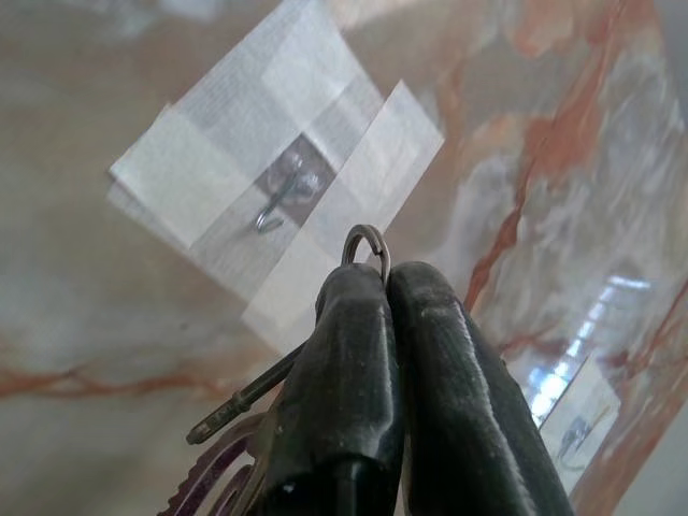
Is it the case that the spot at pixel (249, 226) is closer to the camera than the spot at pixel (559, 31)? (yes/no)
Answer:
Yes
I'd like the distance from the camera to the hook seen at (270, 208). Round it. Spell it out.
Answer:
Fifteen centimetres
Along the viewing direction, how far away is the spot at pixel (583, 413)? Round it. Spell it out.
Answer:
Thirty-three centimetres
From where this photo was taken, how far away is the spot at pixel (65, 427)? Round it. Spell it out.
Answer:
Fourteen centimetres
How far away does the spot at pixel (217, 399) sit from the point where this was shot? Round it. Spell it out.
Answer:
Sixteen centimetres
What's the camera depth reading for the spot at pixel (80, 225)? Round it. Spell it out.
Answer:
Twelve centimetres
